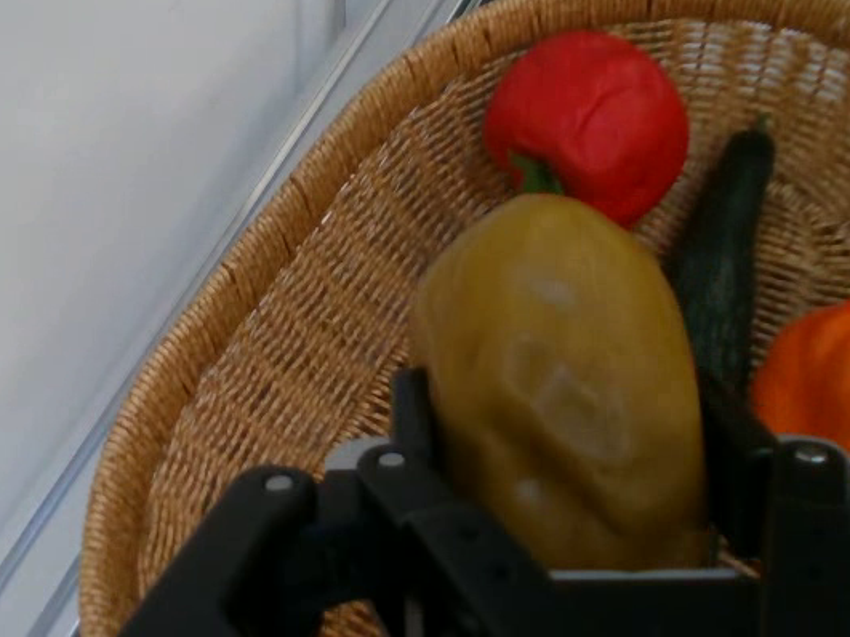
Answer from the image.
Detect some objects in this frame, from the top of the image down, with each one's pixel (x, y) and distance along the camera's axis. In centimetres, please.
- red tomato: [594, 119], 36.3 cm
- dark green cucumber: [709, 269], 35.0 cm

